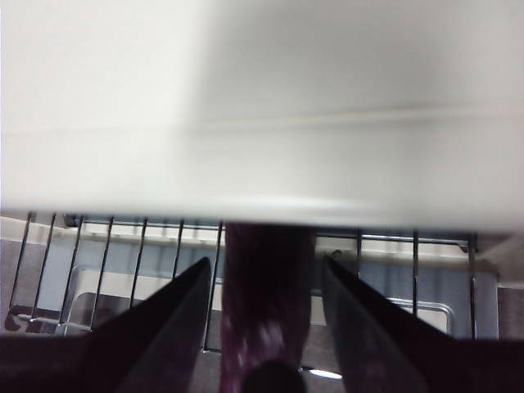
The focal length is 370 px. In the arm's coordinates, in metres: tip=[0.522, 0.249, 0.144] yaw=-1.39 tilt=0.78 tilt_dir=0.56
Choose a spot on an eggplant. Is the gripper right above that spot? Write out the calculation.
Eggplant: pixel (266, 311)
Going straight down, the gripper lands at: (268, 266)
Gap right in the picture ≈ 0.000 m
Gap up in the picture ≈ -0.015 m
Picture right, in the arm's axes = (cos(yaw), sin(yaw)) = (cos(-1.39), sin(-1.39)) = (0.180, -0.984)
Picture up, in the arm's axes = (-sin(yaw), cos(yaw)) = (0.984, 0.180)
Move = gap right × picture right + gap up × picture up = 0.000 × (0.180, -0.984) + (-0.015) × (0.984, 0.180) = (-0.015, -0.003) m
Goal = tip + move = (0.522, 0.249) + (-0.015, -0.003) = (0.507, 0.246) m
Distance to move = √((-0.015)² + (-0.003)²) = 0.015 m
Lined up (within 0.02 m)? 0.015 < 0.02, so yes
